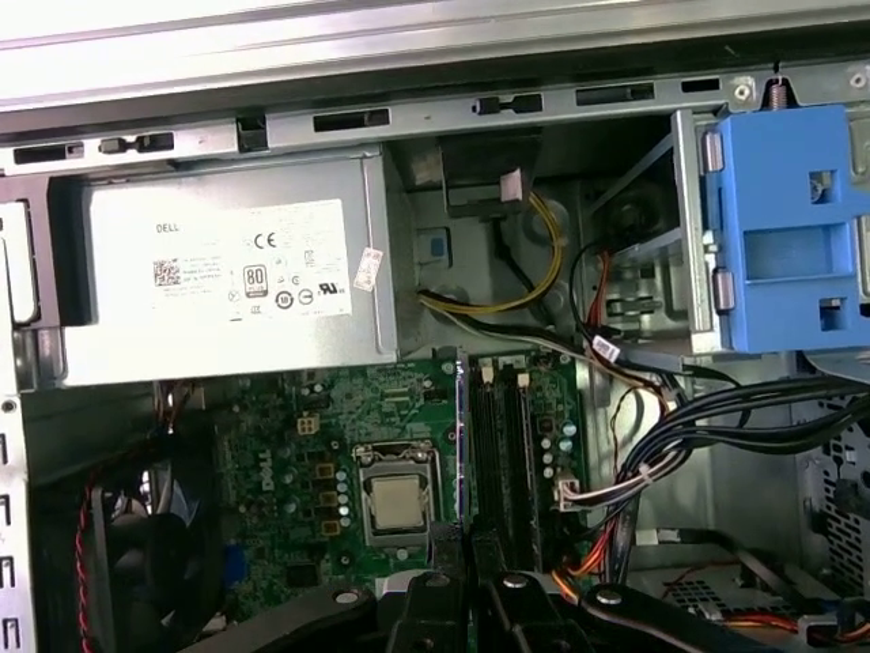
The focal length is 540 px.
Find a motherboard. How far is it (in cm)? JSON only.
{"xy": [336, 459], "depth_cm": 34.2}
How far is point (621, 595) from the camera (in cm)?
10.5
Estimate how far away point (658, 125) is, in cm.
20.2
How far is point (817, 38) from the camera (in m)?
0.176
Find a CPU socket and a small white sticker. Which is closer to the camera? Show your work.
CPU socket: at (400, 472), depth ≈ 33.6 cm
Small white sticker: at (370, 264), depth ≈ 19.8 cm
Depths: 19.8 < 33.6
Answer: small white sticker
